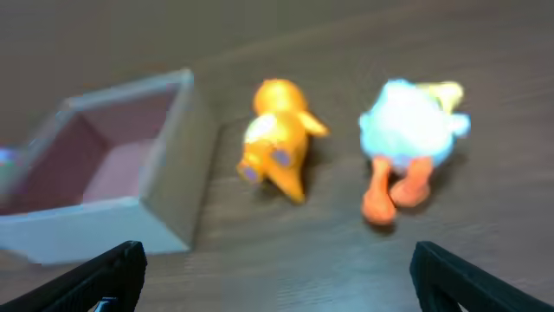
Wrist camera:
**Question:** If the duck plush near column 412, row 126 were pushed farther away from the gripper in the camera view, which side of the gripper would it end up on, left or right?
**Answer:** right

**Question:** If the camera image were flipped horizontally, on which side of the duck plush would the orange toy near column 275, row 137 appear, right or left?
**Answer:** right

